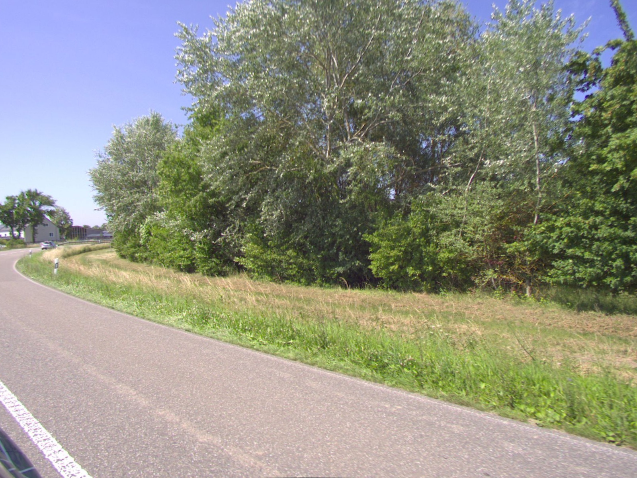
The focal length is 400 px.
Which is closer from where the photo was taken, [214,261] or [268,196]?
[268,196]

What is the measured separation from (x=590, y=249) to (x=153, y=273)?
86.8 feet

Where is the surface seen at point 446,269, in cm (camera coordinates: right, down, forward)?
(458, 107, 1438)

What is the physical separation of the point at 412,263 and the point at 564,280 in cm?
518

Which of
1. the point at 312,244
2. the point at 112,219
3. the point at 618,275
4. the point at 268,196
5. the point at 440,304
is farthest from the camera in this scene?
the point at 112,219

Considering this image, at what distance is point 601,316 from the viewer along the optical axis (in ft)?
34.5

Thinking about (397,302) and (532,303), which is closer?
(532,303)

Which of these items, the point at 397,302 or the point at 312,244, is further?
the point at 312,244

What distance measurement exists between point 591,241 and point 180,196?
2461cm

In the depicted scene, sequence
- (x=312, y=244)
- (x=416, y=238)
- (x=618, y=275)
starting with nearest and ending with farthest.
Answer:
(x=618, y=275) < (x=416, y=238) < (x=312, y=244)

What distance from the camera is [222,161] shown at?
20.3 meters

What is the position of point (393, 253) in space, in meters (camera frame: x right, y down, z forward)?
(2.71, 0.50, 14.52)

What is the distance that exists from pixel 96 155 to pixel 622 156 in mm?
39207

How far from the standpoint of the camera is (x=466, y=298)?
13.6 metres

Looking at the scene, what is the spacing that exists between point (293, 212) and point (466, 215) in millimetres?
7341

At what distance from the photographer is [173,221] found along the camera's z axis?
2931cm

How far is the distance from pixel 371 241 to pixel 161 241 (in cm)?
1954

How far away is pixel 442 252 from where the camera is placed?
14257 mm

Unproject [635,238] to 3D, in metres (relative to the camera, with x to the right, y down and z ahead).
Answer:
(8.01, -0.03, 10.25)

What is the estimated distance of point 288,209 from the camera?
16556 mm

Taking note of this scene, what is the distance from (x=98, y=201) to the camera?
42.8 metres

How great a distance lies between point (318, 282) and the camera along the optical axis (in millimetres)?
17501

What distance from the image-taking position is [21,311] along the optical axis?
29.8ft
